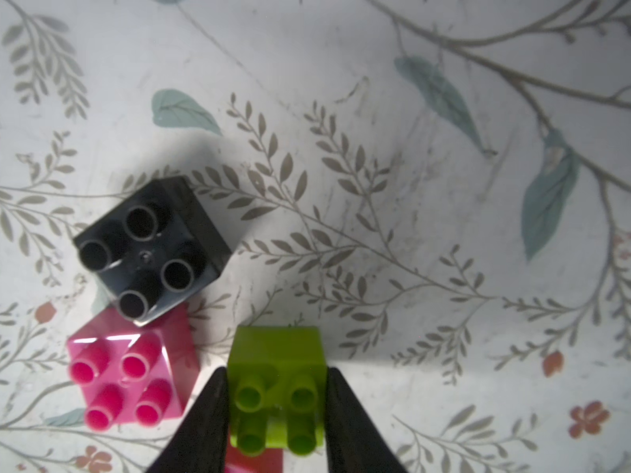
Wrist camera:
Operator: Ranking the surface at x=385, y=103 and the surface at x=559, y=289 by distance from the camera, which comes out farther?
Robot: surface at x=559, y=289
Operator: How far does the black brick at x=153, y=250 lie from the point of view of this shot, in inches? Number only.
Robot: 2.8
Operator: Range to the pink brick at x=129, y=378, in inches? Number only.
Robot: 2.9
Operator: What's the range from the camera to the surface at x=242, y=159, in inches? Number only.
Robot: 3.3
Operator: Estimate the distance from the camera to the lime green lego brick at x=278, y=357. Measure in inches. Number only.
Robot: 3.3
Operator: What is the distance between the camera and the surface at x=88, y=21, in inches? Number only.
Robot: 2.8
